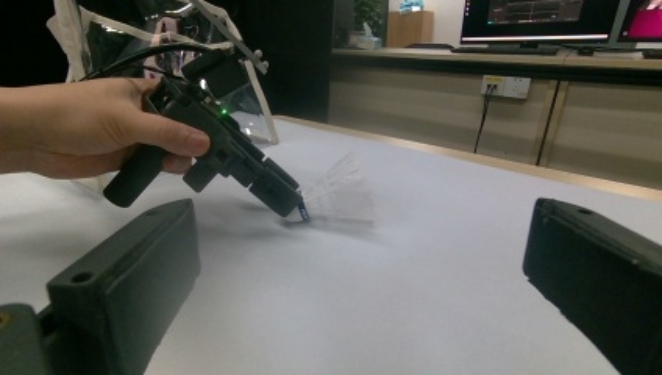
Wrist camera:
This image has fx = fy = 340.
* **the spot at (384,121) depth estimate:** 144 centimeters
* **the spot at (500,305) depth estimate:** 21 centimeters
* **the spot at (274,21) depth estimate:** 109 centimeters
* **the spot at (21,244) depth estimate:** 27 centimeters
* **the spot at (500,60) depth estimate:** 106 centimeters
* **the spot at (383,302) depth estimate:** 21 centimeters
